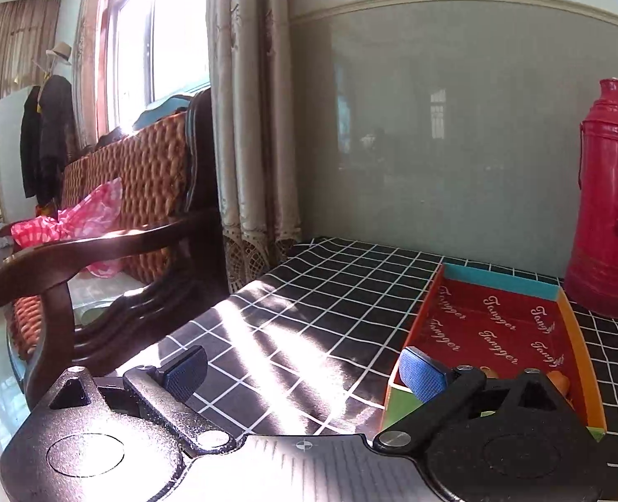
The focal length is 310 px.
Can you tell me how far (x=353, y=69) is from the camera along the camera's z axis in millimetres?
576

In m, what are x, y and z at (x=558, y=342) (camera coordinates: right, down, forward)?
(0.281, 0.095, 0.252)

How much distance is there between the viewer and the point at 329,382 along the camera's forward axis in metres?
0.261

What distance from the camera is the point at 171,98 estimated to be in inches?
32.12

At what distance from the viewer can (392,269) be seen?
49.9 centimetres

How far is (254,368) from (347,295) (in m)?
0.183

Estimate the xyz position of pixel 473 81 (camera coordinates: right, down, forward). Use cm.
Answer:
(30.4, -32.2, 45.4)

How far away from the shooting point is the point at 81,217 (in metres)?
0.859

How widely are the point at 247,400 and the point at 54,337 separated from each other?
1.524ft

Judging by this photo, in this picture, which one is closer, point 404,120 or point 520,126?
point 520,126

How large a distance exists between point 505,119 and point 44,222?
1.418m

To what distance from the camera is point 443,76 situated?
48.2cm

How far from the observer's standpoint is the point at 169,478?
0.137ft

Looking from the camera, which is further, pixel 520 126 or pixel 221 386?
pixel 520 126

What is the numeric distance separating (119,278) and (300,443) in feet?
2.925

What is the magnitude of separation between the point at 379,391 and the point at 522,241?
1.429ft

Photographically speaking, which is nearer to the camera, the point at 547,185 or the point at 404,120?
the point at 547,185

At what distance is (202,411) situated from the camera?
0.226 metres

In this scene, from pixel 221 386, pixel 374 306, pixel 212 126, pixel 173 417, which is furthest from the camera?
pixel 212 126

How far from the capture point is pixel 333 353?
30.1 centimetres

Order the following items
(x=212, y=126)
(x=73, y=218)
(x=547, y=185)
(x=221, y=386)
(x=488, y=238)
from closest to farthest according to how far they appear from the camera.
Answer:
(x=221, y=386) < (x=547, y=185) < (x=488, y=238) < (x=212, y=126) < (x=73, y=218)

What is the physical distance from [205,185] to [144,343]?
15.81 inches

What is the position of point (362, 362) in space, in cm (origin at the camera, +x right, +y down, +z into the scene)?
(5.2, 10.8, 28.4)
